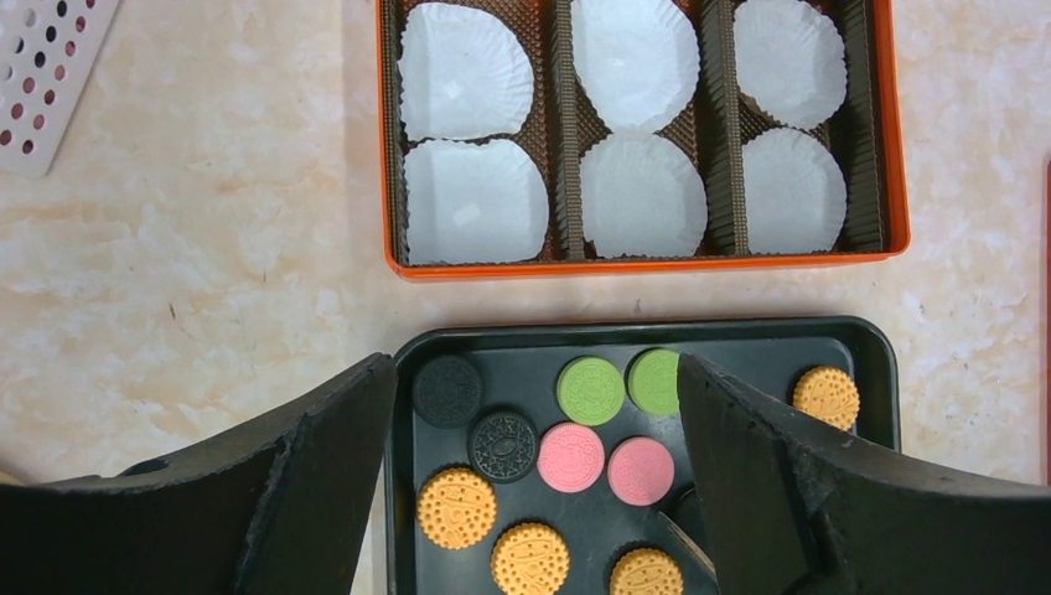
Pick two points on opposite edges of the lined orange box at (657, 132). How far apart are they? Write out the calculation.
Physical size ≈ 32.0 cm
Opposite edges: (382, 140), (898, 126)
Apparent size = √((898 - 382)² + (140 - 126)²) = 516 px
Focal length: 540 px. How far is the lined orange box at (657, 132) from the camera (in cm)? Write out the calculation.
Distance = focal length × physical size / apparent size = 540 × 32.0 / 516 = 33.5 cm
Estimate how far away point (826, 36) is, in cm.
37.1
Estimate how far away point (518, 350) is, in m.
0.35
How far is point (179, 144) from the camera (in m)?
0.32
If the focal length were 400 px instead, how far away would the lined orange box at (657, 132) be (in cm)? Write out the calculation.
Distance = focal length × physical size / apparent size = 400 × 32.0 / 516 = 24.8 cm
